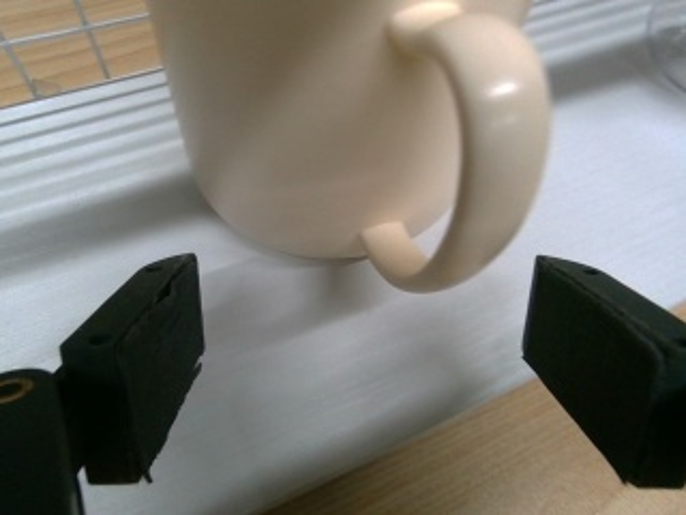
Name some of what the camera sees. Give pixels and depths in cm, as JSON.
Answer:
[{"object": "cream mug", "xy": [314, 119], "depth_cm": 8.4}, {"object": "looped handle", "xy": [485, 162], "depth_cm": 5.8}, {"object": "white tray", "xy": [24, 215], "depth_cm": 13.4}]

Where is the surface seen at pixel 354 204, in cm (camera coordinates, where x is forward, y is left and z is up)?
(10.4, -0.2, 1.2)

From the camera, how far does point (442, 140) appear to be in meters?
0.093

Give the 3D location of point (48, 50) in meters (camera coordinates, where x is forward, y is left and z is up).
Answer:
(0.194, 0.128, 0.090)

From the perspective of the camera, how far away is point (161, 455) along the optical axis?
105 mm

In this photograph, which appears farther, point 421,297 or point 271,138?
point 421,297

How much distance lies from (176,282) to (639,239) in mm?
135

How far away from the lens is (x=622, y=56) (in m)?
0.188

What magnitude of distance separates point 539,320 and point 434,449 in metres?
0.051

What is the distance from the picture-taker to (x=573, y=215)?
0.148 metres

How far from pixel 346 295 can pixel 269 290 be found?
0.021 meters

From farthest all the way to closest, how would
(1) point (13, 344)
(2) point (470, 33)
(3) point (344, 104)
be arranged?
(1) point (13, 344), (3) point (344, 104), (2) point (470, 33)

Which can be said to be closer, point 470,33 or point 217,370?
point 470,33

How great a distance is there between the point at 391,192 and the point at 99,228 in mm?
89

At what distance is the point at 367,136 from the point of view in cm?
8.7

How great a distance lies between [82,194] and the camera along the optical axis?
0.139 m

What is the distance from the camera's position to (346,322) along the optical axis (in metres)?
0.125

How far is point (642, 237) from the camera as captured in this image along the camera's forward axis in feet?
0.476
